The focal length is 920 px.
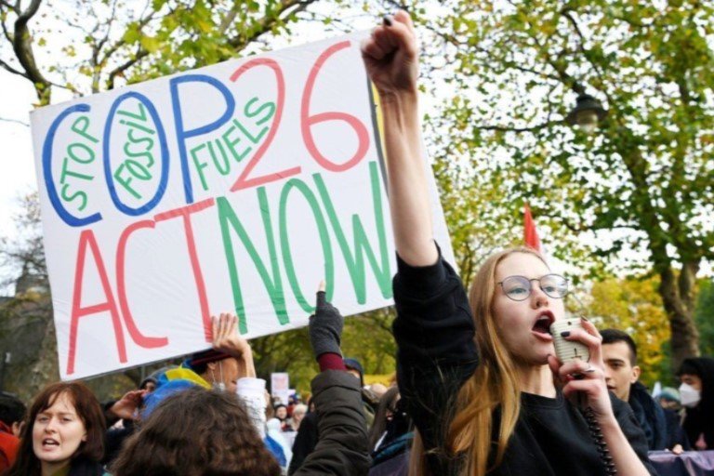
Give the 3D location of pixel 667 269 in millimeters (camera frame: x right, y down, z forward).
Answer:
(4705, 471, 13914)

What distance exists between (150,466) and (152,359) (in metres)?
1.80

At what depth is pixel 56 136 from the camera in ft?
12.5

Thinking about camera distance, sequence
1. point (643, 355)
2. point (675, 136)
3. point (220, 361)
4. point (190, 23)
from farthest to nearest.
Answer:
point (643, 355), point (675, 136), point (190, 23), point (220, 361)

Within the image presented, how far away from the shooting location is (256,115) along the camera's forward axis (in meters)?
3.82

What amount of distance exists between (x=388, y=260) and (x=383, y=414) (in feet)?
4.85

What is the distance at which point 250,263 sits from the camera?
11.9 feet

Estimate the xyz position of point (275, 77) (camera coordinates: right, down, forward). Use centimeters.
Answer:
(-34, -67, 383)

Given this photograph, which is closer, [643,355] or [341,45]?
[341,45]

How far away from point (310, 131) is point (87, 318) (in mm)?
1156

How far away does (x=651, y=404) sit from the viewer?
477 centimetres

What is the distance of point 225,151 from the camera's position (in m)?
3.78

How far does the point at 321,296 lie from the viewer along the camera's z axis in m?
3.12

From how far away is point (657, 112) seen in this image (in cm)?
1329

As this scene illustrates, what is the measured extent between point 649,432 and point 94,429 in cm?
259

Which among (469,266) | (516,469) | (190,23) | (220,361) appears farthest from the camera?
(469,266)

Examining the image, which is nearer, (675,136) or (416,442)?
(416,442)

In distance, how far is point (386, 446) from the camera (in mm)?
3555

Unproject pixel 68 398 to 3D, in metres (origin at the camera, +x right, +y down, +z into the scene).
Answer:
(-1.15, 0.64, 3.68)

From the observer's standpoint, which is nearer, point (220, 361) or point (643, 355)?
point (220, 361)

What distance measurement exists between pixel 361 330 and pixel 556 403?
1474 inches

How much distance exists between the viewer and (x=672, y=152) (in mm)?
13023

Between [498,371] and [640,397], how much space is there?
9.61 feet
